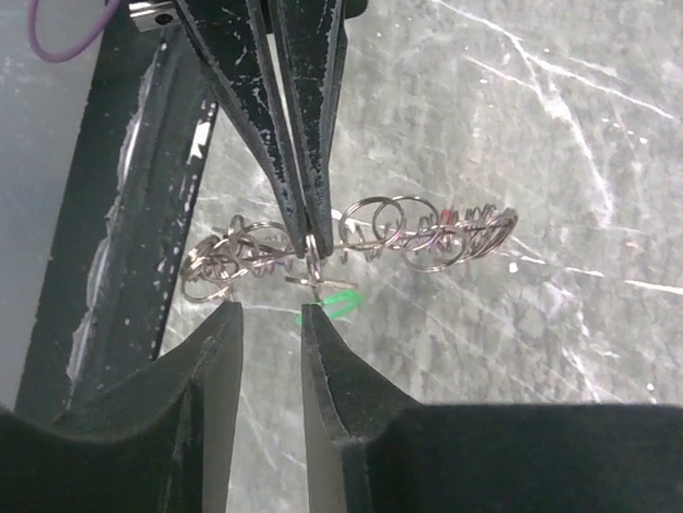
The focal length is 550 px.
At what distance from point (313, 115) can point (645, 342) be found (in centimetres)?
35.5

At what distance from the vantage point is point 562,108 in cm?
42.0

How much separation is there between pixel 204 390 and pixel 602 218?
1.252 feet

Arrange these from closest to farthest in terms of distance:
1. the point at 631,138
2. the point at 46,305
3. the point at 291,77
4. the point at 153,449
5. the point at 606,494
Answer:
the point at 606,494, the point at 153,449, the point at 291,77, the point at 631,138, the point at 46,305

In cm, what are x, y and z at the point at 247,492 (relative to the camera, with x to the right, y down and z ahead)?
(-7.5, 18.7, 43.2)

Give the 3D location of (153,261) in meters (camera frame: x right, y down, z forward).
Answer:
(-0.158, 0.004, 0.449)

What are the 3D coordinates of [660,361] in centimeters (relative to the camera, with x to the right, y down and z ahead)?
(22.1, 7.3, 40.3)

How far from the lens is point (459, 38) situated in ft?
1.415

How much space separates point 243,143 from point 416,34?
16.2 centimetres

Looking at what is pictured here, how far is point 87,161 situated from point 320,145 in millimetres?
381

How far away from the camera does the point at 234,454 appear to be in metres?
0.435

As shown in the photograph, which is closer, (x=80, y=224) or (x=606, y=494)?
(x=606, y=494)

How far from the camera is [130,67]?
45.7 cm

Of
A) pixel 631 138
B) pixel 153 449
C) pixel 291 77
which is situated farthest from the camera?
pixel 631 138

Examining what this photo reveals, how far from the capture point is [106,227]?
452mm

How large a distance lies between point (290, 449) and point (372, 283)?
0.145 m

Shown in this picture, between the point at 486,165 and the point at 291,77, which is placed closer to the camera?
the point at 291,77

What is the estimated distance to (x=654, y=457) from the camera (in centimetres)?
3.3

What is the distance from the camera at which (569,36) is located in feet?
1.384

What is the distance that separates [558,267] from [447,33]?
0.647 ft

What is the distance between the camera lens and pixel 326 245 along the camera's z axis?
0.546 feet

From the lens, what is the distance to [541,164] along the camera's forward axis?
42.0 centimetres

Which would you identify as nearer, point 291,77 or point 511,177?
point 291,77
